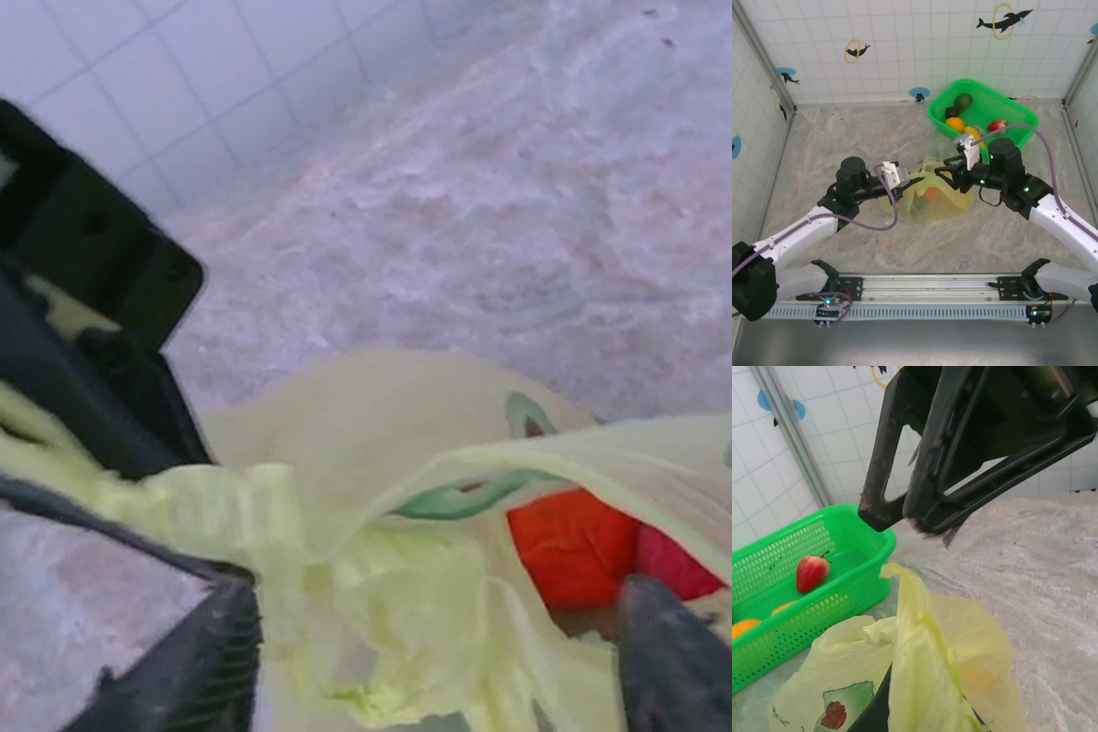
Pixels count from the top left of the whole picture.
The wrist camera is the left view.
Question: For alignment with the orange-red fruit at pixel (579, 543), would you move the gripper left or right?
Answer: right

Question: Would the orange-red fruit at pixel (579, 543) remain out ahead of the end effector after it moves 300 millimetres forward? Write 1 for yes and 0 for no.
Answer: 0

